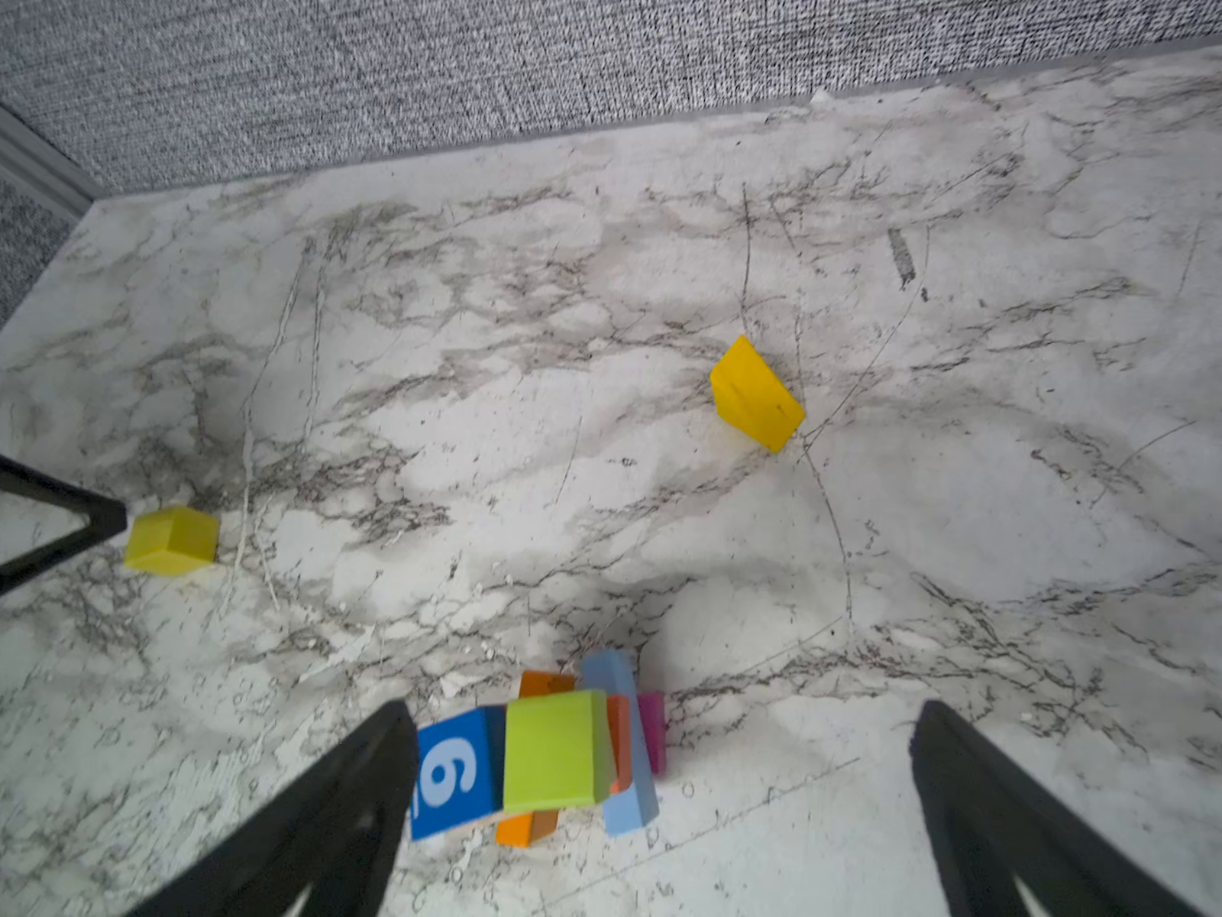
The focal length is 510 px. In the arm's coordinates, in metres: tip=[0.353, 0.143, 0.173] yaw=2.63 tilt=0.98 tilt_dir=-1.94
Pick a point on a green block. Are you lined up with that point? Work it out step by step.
Green block: pixel (552, 750)
Going straight down, the gripper lands at: (733, 735)
Gap right in the image ≈ -0.050 m
Gap up in the image ≈ -0.003 m
Image right, in the arm's axes = (cos(yaw), sin(yaw)) = (cos(2.63), sin(2.63)) = (-0.872, 0.490)
Image up, in the arm's axes = (-sin(yaw), cos(yaw)) = (-0.490, -0.872)
Move = gap right * image right + gap up * image up = -0.050 * (-0.872, 0.490) + (-0.003) * (-0.490, -0.872) = (0.045, -0.022) m
Goal = tip + move = (0.353, 0.143) + (0.045, -0.022) = (0.398, 0.121) m
Distance to move = sqrt(0.045^2 + (-0.022)^2) = 0.050 m
Lined up (within 0.02 m)? 0.050 >= 0.02, so no
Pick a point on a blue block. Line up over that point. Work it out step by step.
Blue block: pixel (449, 774)
Going straight down, the gripper lands at: (733, 735)
Gap right in the image ≈ -0.085 m
Gap up in the image ≈ -0.010 m
Image right, in the arm's axes = (cos(yaw), sin(yaw)) = (cos(2.63), sin(2.63)) = (-0.872, 0.490)
Image up, in the arm's axes = (-sin(yaw), cos(yaw)) = (-0.490, -0.872)
Move = gap right * image right + gap up * image up = -0.085 * (-0.872, 0.490) + (-0.010) * (-0.490, -0.872) = (0.079, -0.033) m
Goal = tip + move = (0.353, 0.143) + (0.079, -0.033) = (0.432, 0.110) m
Distance to move = sqrt(0.079^2 + (-0.033)^2) = 0.086 m
Lined up before the move (within 0.02 m)? 0.086 >= 0.02, so no
